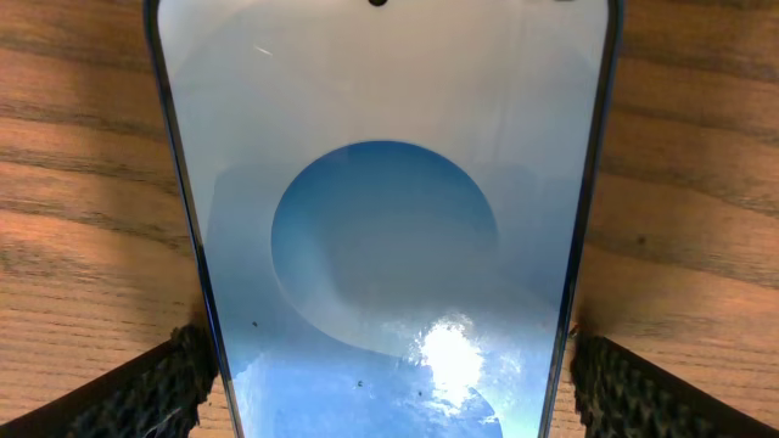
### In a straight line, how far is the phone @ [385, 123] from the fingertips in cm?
Looks like 5.8 cm.

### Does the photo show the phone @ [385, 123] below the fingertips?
No.

